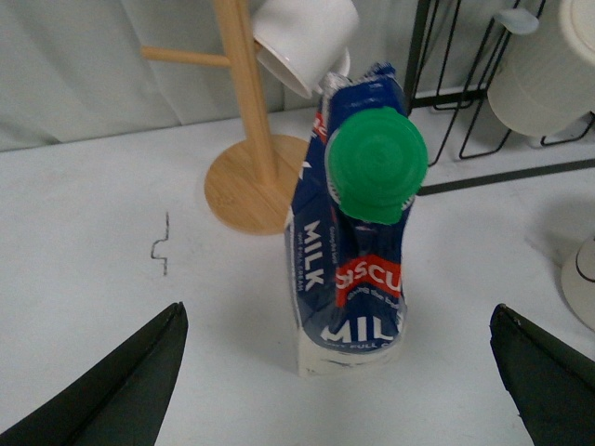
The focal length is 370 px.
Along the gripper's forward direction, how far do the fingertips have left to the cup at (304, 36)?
Roughly 20.8 cm.
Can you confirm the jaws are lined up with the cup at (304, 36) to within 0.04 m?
no
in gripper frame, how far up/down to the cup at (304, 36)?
Up by 5.7 cm.
